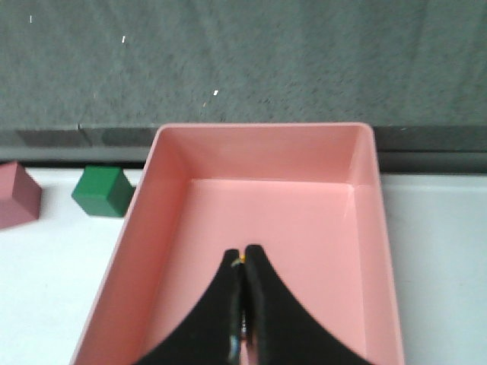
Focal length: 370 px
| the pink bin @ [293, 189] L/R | Right. |
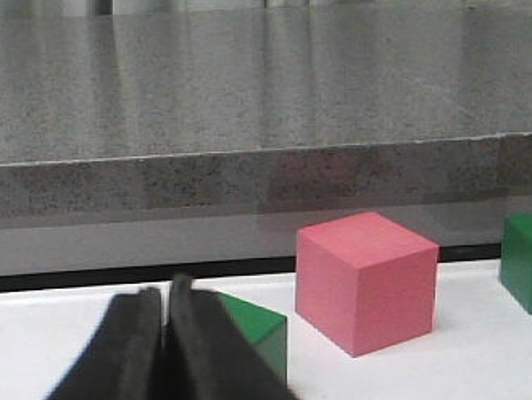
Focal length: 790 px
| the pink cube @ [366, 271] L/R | Right. |
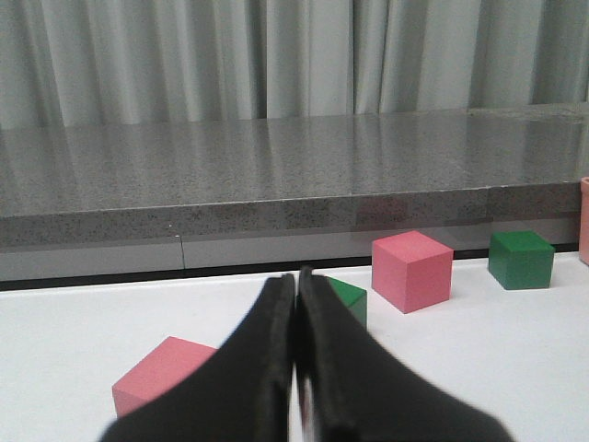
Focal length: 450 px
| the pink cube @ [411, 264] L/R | Right. |
